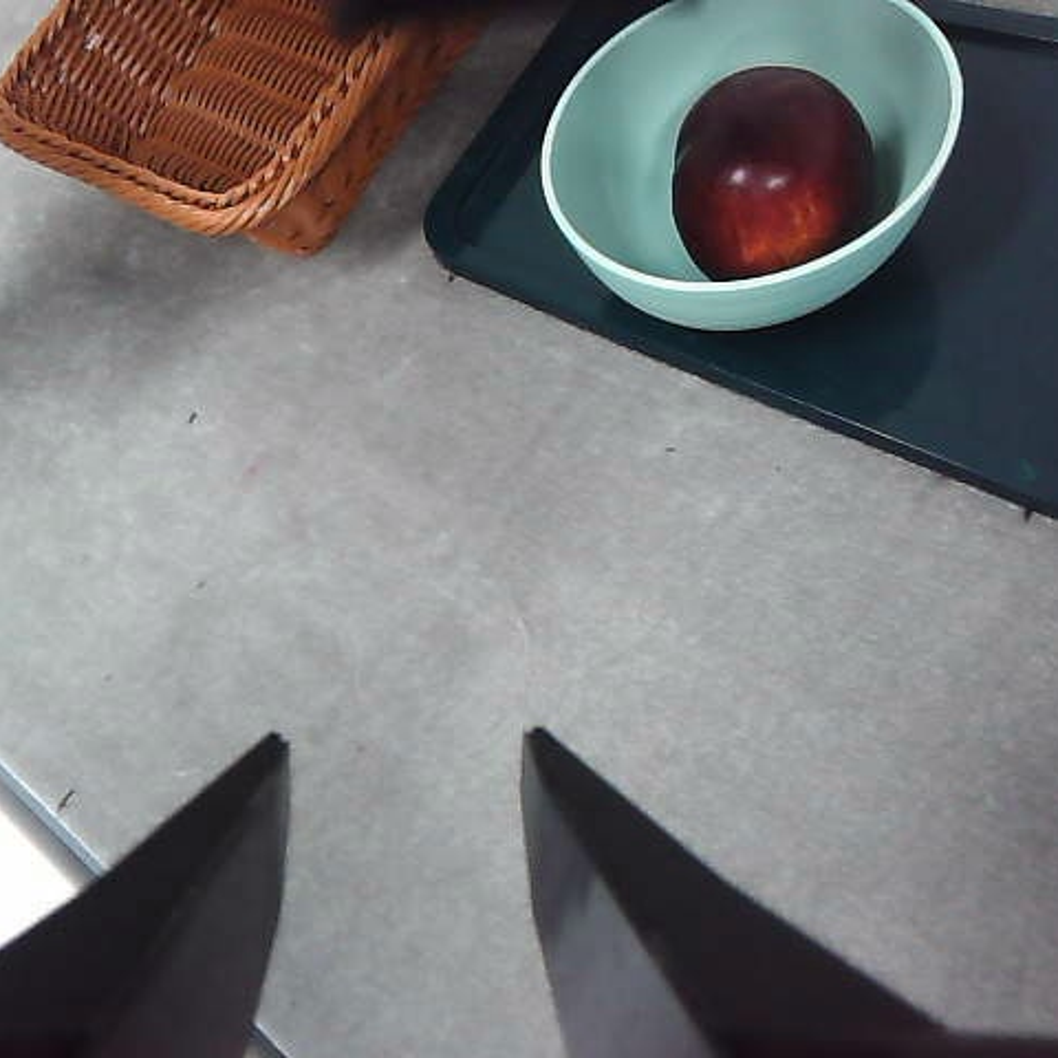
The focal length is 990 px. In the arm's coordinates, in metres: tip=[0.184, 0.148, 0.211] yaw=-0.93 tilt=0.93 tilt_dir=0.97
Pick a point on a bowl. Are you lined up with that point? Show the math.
Bowl: pixel (624, 212)
Spot straight below the gripper: (671, 930)
Gap right in the picture ≈ 0.019 m, ignoring height (the point only appears left of the landing spot because of the viewpoint)
Gap up in the picture ≈ 0.224 m
Picture right, in the arm's axes = (cos(yaw), sin(yaw)) = (cos(-0.93), sin(-0.93)) = (0.598, -0.802)
Picture up, in the arm's axes = (-sin(yaw), cos(yaw)) = (0.802, 0.598)
Move = gap right × picture right + gap up × picture up = 0.019 × (0.598, -0.802) + 0.224 × (0.802, 0.598) = (0.191, 0.119) m
Goal = tip + move = (0.184, 0.148) + (0.191, 0.119) = (0.375, 0.267) m
Distance to move = √(0.191² + 0.119²) = 0.225 m
Lined up (within 0.02 m)? 0.225 ≥ 0.02, so no
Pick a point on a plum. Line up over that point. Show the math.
Plum: pixel (776, 166)
Spot straight below the gripper: (671, 930)
Gap right in the picture ≈ 0.065 m
Gap up in the picture ≈ 0.197 m
Picture right, in the arm's axes = (cos(yaw), sin(yaw)) = (cos(-0.93), sin(-0.93)) = (0.598, -0.802)
Picture up, in the arm's axes = (-sin(yaw), cos(yaw)) = (0.802, 0.598)
Move = gap right × picture right + gap up × picture up = 0.065 × (0.598, -0.802) + 0.197 × (0.802, 0.598) = (0.197, 0.066) m
Goal = tip + move = (0.184, 0.148) + (0.197, 0.066) = (0.381, 0.214) m
Distance to move = √(0.197² + 0.066²) = 0.208 m
Lined up already (within 0.02 m)? 0.208 ≥ 0.02, so no
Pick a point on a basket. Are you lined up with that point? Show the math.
Basket: pixel (219, 98)
Spot straight below the gripper: (671, 930)
Gap right in the picture ≈ -0.161 m
Gap up in the picture ≈ 0.371 m
Picture right, in the arm's axes = (cos(yaw), sin(yaw)) = (cos(-0.93), sin(-0.93)) = (0.598, -0.802)
Picture up, in the arm's axes = (-sin(yaw), cos(yaw)) = (0.802, 0.598)
Move = gap right × picture right + gap up × picture up = -0.161 × (0.598, -0.802) + 0.371 × (0.802, 0.598) = (0.201, 0.351) m
Goal = tip + move = (0.184, 0.148) + (0.201, 0.351) = (0.385, 0.499) m
Distance to move = √(0.201² + 0.351²) = 0.404 m
Lined up (within 0.02 m)? 0.404 ≥ 0.02, so no
